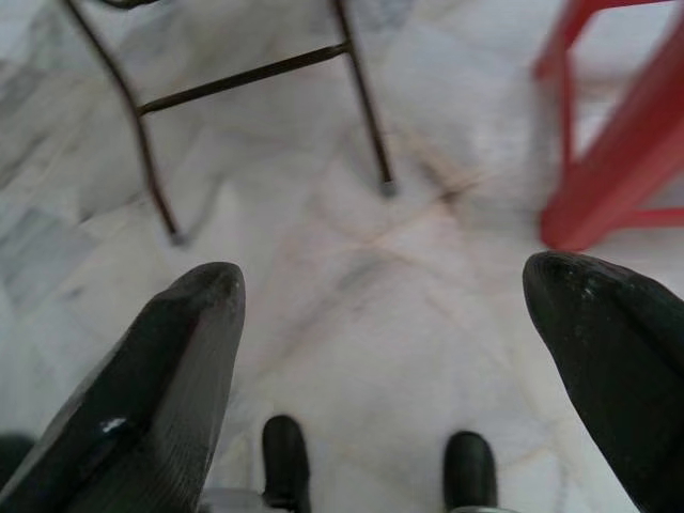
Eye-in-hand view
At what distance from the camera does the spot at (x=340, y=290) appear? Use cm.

I'd say 71.2 cm.

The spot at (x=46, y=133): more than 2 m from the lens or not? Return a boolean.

False

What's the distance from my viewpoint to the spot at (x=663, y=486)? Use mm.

Looks like 66 mm.

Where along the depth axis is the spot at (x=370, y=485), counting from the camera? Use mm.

The depth is 625 mm.

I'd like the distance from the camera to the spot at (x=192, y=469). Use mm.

Estimated at 68 mm.

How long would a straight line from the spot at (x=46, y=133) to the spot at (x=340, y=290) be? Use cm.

Somewhere around 77.9 cm.

